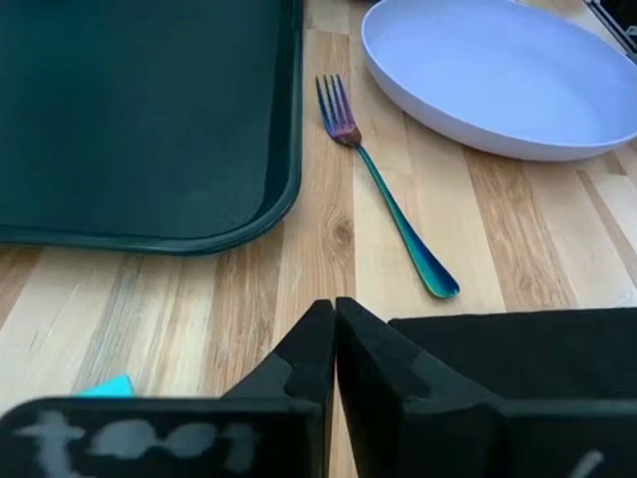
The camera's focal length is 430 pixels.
finger alignment to the tray located at x=90, y=118 (mm; positive means right and down) ... [-159, -35]
the fork distance along gripper axis (mm) ... 247
Wrist-cam up/down from the tool axis toward the fork ... up
